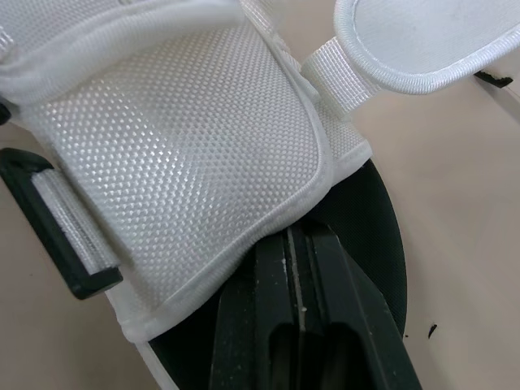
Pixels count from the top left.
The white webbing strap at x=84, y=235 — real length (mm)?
23 mm
